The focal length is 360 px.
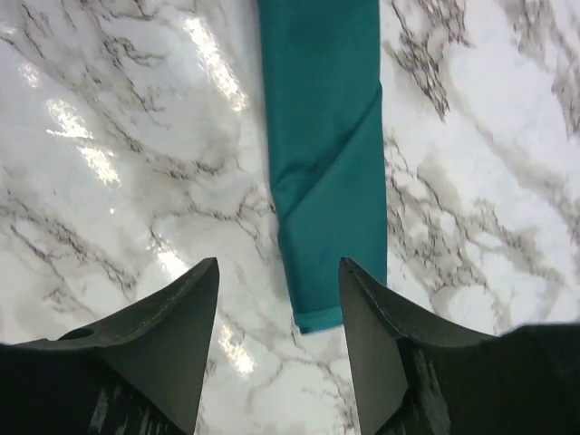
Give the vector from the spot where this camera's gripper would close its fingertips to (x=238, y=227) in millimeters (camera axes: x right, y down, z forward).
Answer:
(-33, -13, 109)

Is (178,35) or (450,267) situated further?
(450,267)

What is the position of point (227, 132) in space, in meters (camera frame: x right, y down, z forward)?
(-0.045, -0.059, 0.243)

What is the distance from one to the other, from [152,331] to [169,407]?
0.074ft

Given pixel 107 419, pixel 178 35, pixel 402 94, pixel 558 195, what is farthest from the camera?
pixel 558 195

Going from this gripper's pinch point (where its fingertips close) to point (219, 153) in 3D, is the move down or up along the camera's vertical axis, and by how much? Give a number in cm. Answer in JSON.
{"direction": "up", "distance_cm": 6.5}

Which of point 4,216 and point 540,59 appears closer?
point 4,216

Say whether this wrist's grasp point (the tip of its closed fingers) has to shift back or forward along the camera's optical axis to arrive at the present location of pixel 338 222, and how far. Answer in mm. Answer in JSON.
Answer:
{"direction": "forward", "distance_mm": 99}

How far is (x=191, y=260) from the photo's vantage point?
0.841 feet

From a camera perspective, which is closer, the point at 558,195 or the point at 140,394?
the point at 140,394

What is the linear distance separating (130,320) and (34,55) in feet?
0.70

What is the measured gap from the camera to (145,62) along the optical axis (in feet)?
0.74

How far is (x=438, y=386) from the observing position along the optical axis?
53 millimetres

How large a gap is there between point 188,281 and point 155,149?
150 mm

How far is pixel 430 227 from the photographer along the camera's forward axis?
288mm

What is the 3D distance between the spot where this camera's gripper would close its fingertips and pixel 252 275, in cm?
12.3

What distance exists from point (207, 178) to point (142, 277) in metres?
0.08

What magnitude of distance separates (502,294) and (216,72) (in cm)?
30.1

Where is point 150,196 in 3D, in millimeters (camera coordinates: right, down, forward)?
(-97, -16, 242)

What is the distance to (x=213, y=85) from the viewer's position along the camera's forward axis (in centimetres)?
23.6

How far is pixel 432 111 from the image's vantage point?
26.9 centimetres

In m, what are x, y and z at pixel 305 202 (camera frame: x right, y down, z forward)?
(0.009, -0.011, 0.242)

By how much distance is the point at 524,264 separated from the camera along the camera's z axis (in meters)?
0.31

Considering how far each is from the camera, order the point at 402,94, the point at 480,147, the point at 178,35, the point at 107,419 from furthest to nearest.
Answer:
the point at 480,147, the point at 402,94, the point at 178,35, the point at 107,419

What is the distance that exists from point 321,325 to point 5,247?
8.44 inches

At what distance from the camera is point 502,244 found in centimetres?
30.5

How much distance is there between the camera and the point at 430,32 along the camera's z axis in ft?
0.84
